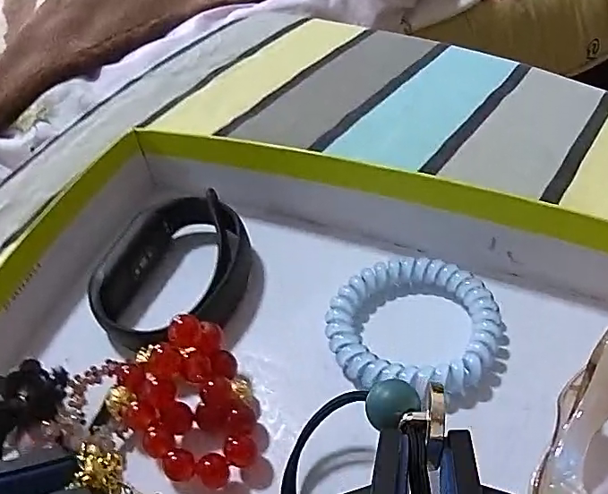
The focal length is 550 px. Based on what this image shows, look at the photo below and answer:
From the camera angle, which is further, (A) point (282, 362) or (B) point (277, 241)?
(B) point (277, 241)

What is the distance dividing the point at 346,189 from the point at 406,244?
0.03m

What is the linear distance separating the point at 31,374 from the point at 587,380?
164 millimetres

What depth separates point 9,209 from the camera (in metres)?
0.26

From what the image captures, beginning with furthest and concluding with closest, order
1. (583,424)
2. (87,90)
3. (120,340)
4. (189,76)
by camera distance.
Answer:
(87,90) → (189,76) → (120,340) → (583,424)

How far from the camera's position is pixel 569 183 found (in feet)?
0.70

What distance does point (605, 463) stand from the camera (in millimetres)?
128

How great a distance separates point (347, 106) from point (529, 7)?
21.57 inches

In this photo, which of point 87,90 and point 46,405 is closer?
point 46,405

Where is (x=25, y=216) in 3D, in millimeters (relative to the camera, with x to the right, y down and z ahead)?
(-145, -19, 259)

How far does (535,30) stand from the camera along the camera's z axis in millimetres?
683

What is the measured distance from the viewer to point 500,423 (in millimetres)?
144

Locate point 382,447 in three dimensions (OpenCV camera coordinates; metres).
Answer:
(0.015, 0.041, 0.106)

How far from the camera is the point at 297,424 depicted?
15.6cm

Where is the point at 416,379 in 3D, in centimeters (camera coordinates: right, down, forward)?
(3.1, 3.7, 15.0)

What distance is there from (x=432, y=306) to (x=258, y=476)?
7.8 centimetres

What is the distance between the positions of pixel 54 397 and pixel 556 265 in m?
0.17

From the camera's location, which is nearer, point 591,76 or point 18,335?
point 18,335

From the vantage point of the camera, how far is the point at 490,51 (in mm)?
671

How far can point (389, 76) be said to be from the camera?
11.45 inches

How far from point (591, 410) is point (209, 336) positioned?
10.5 cm

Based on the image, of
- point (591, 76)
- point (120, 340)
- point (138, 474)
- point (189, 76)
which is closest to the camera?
point (138, 474)

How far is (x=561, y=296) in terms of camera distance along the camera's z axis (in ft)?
0.55
